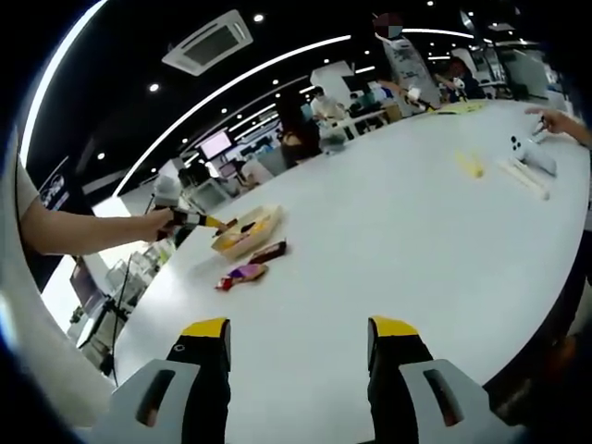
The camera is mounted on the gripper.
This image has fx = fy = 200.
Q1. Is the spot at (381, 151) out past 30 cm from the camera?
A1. Yes.

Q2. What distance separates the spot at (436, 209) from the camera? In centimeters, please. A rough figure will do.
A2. Looks like 23 cm.

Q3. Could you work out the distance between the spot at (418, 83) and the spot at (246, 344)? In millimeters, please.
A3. Straight line: 1556 mm.

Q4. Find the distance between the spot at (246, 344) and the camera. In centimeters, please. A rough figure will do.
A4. Depth: 20 cm.

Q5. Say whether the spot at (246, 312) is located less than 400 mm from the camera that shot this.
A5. Yes.

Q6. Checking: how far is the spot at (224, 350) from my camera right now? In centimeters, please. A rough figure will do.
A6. It's roughly 8 cm from the lens.

